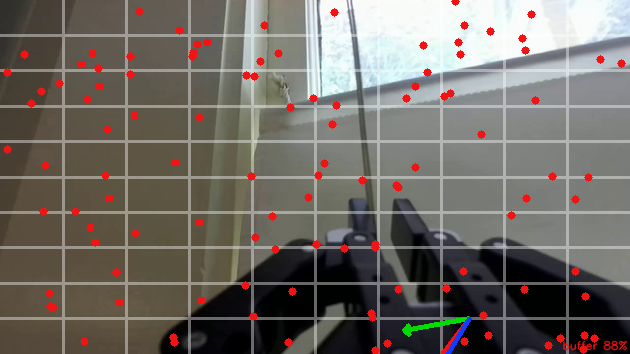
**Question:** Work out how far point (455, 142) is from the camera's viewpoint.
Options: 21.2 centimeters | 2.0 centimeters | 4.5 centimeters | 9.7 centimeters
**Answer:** 21.2 centimeters

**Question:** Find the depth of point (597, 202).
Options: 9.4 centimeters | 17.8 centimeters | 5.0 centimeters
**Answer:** 17.8 centimeters

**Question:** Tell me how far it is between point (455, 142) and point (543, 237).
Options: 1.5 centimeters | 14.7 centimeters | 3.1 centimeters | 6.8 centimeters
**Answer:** 6.8 centimeters

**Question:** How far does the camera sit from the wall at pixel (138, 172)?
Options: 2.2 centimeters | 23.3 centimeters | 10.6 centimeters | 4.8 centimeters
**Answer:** 23.3 centimeters

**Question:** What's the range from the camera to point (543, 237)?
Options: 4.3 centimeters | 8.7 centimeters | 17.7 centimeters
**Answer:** 17.7 centimeters

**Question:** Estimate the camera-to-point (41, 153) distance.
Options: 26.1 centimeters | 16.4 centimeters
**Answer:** 26.1 centimeters

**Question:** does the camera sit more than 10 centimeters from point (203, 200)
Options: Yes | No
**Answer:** Yes

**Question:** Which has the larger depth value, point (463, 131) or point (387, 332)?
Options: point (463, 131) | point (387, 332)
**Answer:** point (463, 131)

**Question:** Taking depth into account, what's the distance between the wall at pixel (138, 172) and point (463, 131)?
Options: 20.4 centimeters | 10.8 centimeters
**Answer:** 20.4 centimeters

